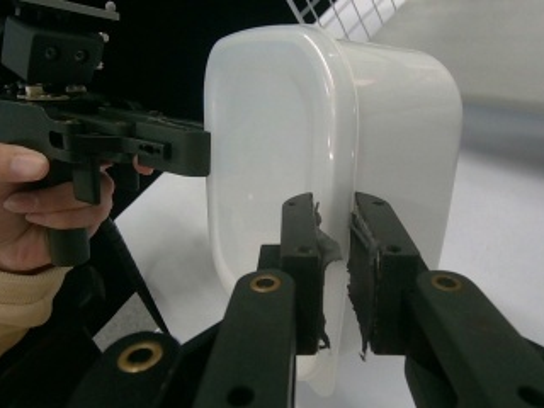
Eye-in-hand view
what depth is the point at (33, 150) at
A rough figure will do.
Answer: 20 cm.
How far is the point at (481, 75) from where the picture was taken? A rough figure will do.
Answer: 29 cm.
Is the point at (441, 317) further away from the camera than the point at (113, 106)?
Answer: No.
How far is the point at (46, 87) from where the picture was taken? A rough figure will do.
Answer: 23 cm.
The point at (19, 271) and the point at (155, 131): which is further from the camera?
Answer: The point at (19, 271).
